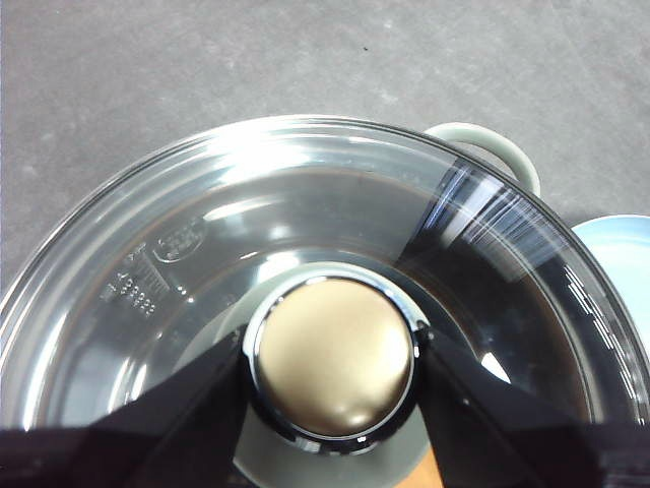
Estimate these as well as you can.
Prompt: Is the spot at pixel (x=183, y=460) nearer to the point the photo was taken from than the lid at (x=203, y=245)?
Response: Yes

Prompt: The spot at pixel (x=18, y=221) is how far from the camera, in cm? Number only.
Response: 34.1

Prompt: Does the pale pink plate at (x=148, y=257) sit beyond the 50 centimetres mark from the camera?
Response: Not in frame

